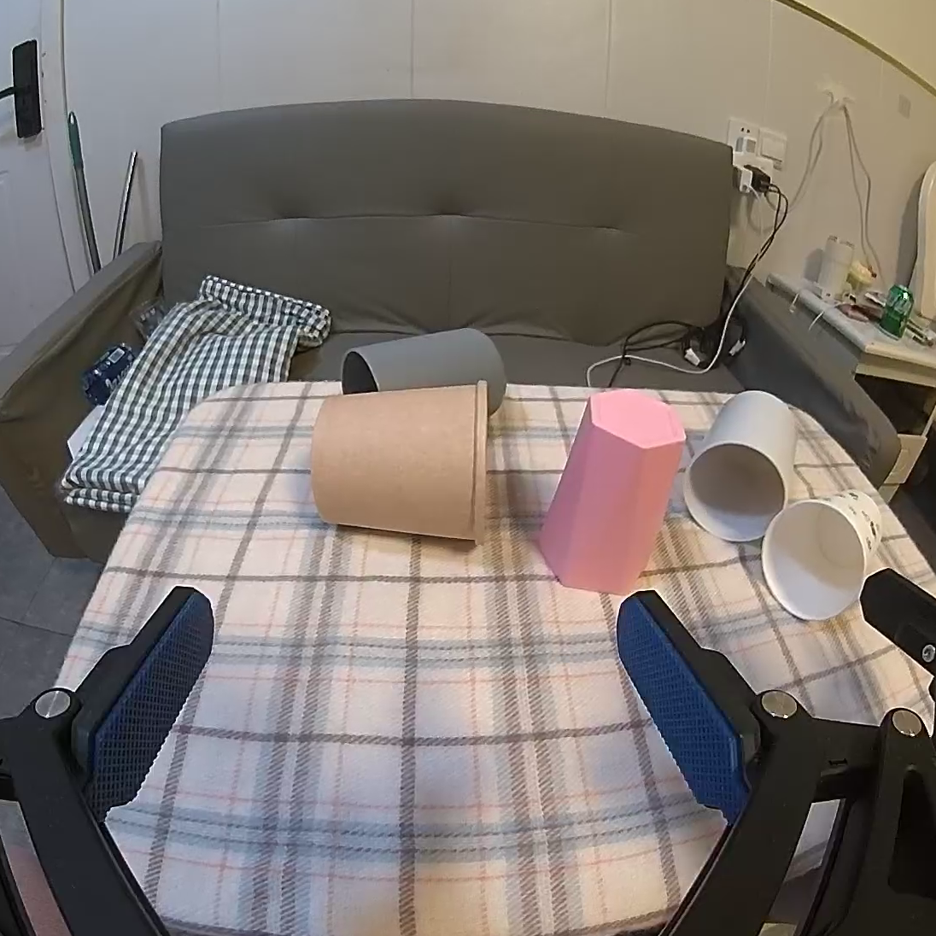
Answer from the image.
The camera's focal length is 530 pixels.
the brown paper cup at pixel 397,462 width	3.4 inches
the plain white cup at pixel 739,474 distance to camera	13.0 inches
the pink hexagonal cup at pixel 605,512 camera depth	9.5 inches
